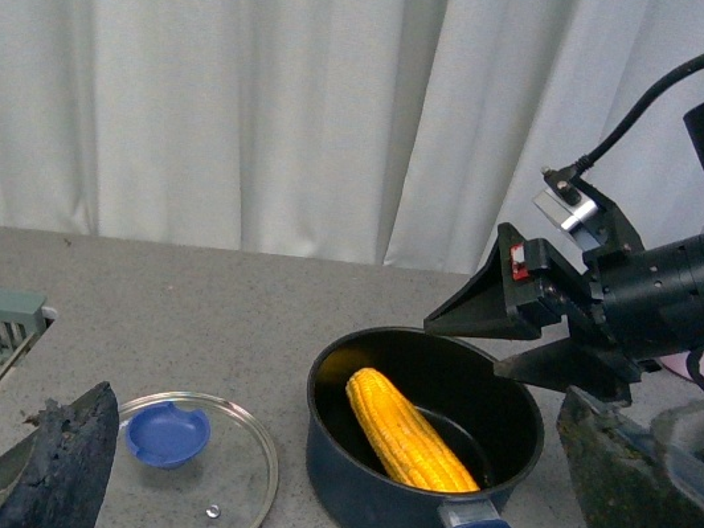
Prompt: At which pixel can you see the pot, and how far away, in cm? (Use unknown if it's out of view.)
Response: [379, 502], 33.9 centimetres

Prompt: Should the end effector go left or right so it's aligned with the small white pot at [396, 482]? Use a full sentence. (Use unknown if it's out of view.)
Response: unknown

